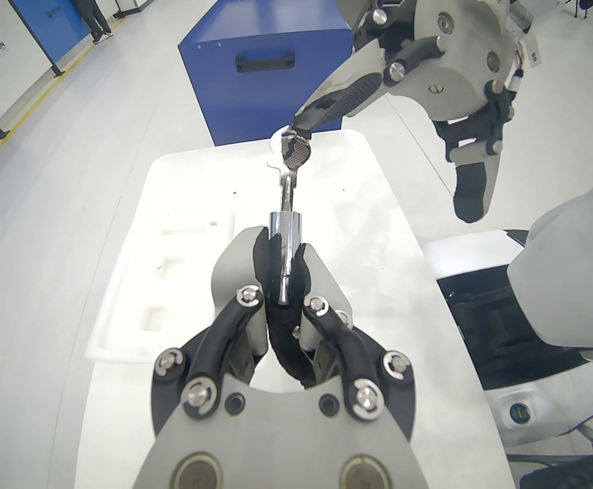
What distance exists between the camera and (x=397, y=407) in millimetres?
60

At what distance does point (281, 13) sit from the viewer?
57.2cm

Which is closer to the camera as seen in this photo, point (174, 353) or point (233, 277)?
point (174, 353)

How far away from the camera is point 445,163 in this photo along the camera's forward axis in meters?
1.401

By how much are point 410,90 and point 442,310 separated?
0.348m

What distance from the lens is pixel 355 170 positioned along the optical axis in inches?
21.04

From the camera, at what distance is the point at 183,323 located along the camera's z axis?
1.134 feet

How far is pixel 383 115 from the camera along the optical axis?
5.580ft

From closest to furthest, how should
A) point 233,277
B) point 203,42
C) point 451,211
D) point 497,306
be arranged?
point 233,277 → point 203,42 → point 497,306 → point 451,211

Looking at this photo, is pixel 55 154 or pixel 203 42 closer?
pixel 203 42

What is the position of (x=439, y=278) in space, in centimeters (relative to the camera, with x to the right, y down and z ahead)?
(46.1, 8.8, 64.0)

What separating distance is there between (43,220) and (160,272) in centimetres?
174.5

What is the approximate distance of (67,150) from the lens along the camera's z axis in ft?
5.860

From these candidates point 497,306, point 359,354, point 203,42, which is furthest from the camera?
point 497,306

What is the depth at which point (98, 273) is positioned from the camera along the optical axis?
1.154 m

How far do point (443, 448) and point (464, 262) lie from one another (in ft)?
1.847

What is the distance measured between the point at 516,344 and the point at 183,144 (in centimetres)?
207.4

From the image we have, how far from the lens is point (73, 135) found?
74.78 inches

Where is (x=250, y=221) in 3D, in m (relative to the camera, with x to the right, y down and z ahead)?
(-0.071, -0.061, 0.481)

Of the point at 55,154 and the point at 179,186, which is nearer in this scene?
the point at 179,186

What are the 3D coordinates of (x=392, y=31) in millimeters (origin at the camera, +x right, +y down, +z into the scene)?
(56, -112, 105)

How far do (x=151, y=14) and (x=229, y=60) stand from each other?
5.885 meters

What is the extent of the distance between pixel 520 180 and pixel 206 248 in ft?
6.316
